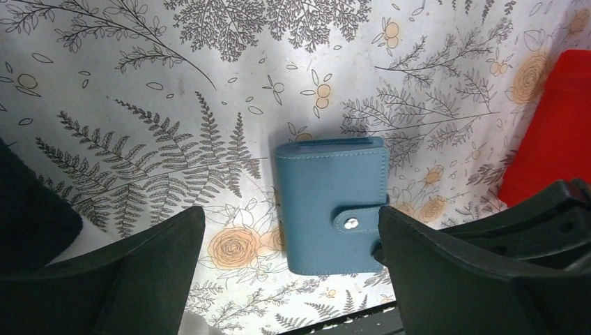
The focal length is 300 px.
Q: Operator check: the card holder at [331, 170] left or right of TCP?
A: Right
